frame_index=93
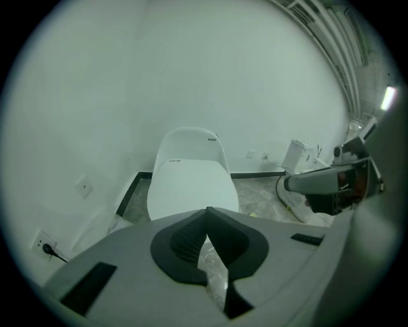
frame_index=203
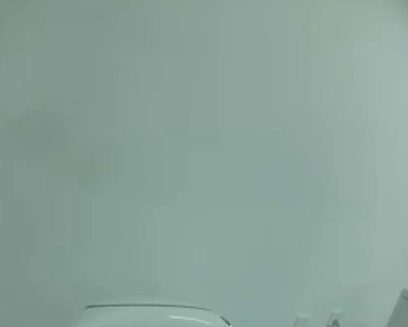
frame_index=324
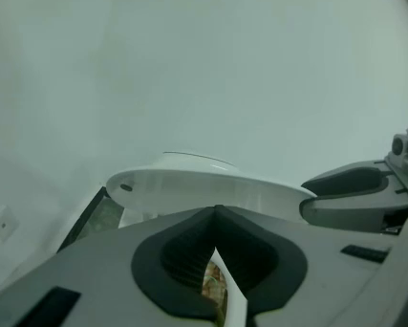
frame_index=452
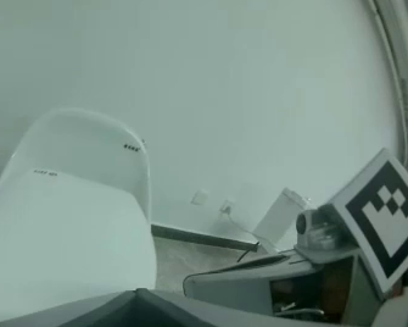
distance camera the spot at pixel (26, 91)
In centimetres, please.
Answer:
48.7cm
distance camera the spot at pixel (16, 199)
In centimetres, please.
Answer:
21.8cm
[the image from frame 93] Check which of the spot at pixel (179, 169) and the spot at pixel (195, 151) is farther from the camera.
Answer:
the spot at pixel (195, 151)
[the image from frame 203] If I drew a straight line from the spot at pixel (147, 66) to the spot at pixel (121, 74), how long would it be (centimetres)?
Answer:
6.3cm
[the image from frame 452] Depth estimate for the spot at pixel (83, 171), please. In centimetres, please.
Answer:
41.5cm
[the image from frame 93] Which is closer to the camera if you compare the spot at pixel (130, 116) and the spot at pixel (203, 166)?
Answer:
the spot at pixel (203, 166)
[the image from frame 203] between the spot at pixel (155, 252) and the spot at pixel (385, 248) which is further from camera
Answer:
the spot at pixel (385, 248)
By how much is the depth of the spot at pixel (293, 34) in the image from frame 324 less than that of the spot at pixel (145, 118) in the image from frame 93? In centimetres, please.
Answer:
27.3cm
